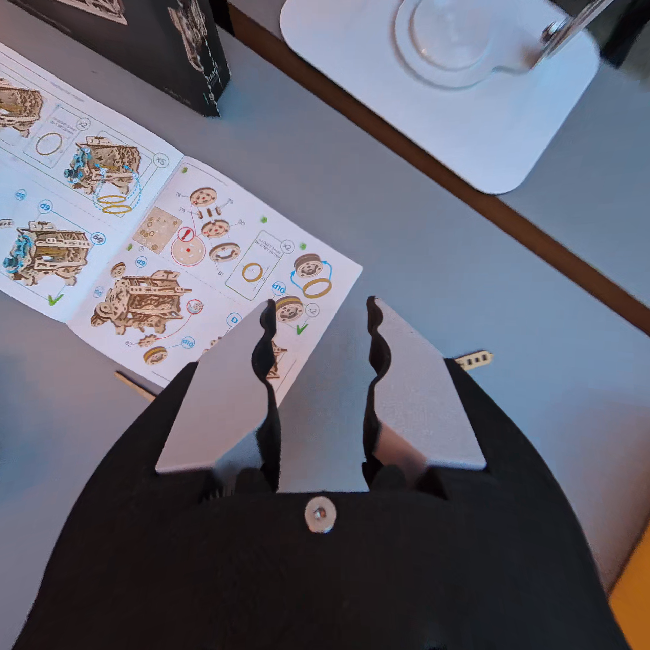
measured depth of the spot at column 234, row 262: 19.2 cm.
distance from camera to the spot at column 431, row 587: 4.2 cm.
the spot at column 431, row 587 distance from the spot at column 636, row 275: 30.3 cm.
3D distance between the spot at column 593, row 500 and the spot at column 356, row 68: 37.0 cm.
